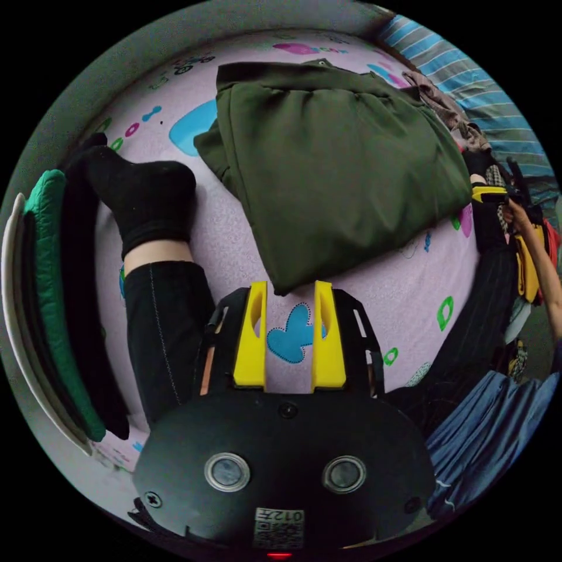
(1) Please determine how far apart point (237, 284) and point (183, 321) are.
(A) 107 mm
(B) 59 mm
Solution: (A) 107 mm
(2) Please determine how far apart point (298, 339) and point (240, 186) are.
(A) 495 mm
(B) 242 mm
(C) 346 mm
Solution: (B) 242 mm
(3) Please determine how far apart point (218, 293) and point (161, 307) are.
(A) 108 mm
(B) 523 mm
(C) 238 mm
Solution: (A) 108 mm
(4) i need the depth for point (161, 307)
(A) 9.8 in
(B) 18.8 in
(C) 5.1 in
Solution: (C) 5.1 in
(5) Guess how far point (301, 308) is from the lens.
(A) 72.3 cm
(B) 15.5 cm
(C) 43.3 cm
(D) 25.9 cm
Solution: (D) 25.9 cm
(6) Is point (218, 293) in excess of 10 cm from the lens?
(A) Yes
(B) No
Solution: (A) Yes
